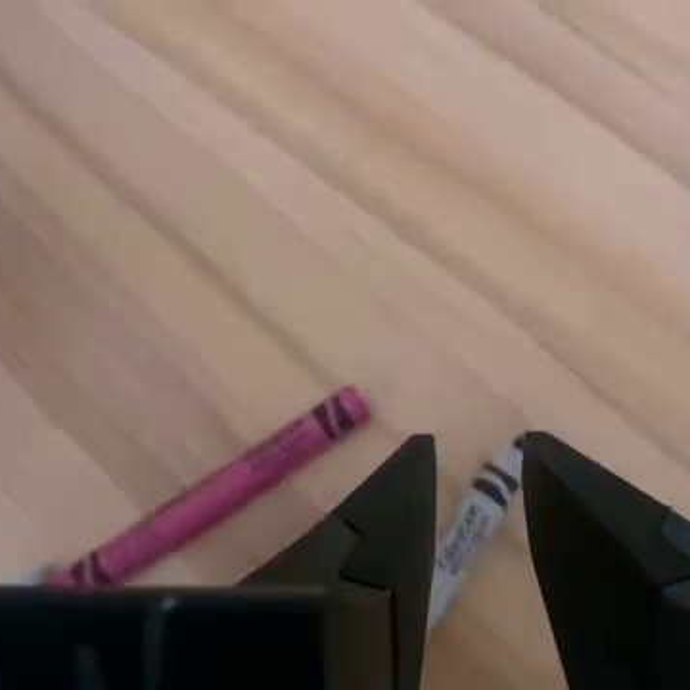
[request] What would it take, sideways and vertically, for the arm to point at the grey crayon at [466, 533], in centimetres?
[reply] left: 0.2 cm, then down: 2.7 cm
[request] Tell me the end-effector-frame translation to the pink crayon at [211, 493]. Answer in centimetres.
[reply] left: 5.8 cm, then down: 2.1 cm, then forward: 2.0 cm
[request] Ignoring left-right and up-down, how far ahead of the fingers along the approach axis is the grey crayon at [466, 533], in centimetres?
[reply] approx. 1.3 cm
